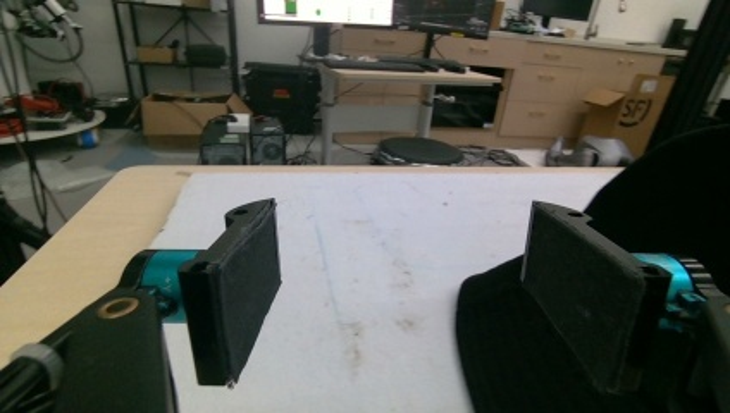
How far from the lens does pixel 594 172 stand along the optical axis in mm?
558

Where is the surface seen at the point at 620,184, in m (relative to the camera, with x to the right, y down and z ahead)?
(0.128, -0.011, 0.186)

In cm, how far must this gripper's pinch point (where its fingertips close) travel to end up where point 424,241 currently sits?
22.9

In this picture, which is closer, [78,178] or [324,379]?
[324,379]

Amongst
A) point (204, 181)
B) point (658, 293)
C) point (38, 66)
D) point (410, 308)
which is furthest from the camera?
point (38, 66)

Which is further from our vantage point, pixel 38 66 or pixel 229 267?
pixel 38 66

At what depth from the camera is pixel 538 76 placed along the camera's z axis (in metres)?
2.89

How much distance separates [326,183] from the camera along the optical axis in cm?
43.8

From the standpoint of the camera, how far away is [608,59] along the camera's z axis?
9.784ft

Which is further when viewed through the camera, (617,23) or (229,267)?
(617,23)

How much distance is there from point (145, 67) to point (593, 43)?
344.5 cm

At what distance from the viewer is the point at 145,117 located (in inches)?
89.99

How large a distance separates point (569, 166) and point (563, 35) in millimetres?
1409

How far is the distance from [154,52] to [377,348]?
3.09 metres

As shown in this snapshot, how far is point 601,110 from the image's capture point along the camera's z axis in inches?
114.09

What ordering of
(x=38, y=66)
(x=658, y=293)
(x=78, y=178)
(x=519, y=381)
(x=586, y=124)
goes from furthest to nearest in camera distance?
(x=586, y=124) → (x=38, y=66) → (x=78, y=178) → (x=519, y=381) → (x=658, y=293)

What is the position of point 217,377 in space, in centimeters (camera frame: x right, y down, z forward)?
(-2.8, 3.2, 7.0)

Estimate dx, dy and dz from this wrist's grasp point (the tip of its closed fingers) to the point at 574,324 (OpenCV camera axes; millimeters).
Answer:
(36, 18, -33)

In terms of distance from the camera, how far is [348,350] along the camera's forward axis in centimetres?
21.7

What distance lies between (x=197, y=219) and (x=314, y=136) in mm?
2527

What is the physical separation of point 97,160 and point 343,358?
2517 mm

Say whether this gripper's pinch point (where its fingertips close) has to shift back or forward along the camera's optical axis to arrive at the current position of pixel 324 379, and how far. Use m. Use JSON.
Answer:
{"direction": "forward", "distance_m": 0.084}

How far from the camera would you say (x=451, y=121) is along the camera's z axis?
2.96 meters

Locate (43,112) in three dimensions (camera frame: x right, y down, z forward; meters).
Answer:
(-1.894, -0.554, 2.185)

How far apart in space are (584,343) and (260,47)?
10.985 ft

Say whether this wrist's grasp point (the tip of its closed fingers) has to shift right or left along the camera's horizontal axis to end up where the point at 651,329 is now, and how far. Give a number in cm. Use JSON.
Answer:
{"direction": "right", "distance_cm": 4.1}

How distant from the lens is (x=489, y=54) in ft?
8.88
